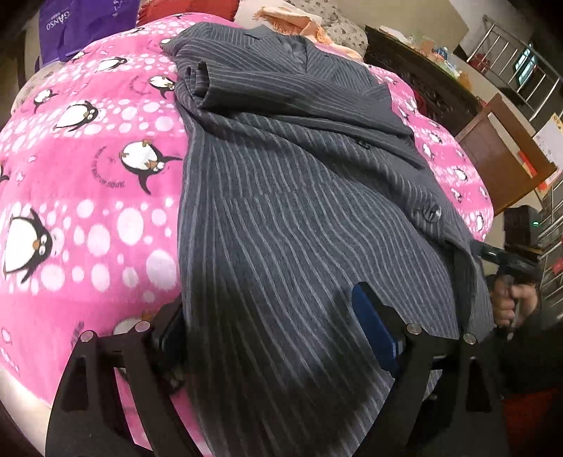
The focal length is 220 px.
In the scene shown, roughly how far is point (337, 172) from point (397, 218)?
6.8 cm

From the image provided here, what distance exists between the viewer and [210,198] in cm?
13.6

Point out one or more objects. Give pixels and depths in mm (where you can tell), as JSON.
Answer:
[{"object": "wooden chair", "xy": [503, 155]}, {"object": "pink penguin blanket", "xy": [88, 168]}, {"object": "purple bag", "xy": [81, 20]}, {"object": "dark grey pinstriped suit jacket", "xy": [288, 197], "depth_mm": 157}]

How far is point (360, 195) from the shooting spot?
0.572 feet

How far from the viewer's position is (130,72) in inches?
6.92

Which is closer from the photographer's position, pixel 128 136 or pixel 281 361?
pixel 281 361

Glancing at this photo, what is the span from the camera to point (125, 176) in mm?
122

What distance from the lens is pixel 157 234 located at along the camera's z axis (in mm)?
114

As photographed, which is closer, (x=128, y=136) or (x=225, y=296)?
(x=225, y=296)

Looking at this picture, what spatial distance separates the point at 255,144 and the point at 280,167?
0.030 meters

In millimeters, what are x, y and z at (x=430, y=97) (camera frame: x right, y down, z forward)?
(774, -671, 741)

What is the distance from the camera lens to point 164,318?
79 mm

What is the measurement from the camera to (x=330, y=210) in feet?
0.527

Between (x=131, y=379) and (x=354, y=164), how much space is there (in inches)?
8.26

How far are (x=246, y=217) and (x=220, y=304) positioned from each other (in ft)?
0.193

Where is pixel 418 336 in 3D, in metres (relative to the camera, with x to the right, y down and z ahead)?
(0.055, 0.042, 0.065)

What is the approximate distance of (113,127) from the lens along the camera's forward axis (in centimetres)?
13.7

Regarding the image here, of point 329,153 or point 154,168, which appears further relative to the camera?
point 329,153
